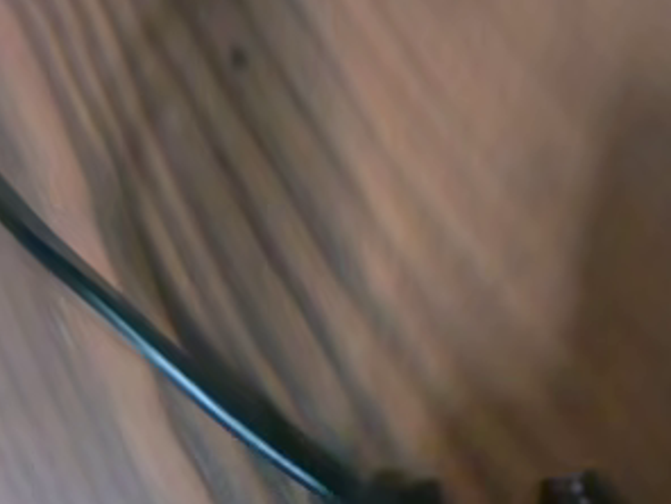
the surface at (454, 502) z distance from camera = 13.4 centimeters
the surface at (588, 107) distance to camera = 15.9 centimeters
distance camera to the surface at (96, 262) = 15.2 centimeters
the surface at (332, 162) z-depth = 15.7 centimeters
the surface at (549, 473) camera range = 13.5 centimeters
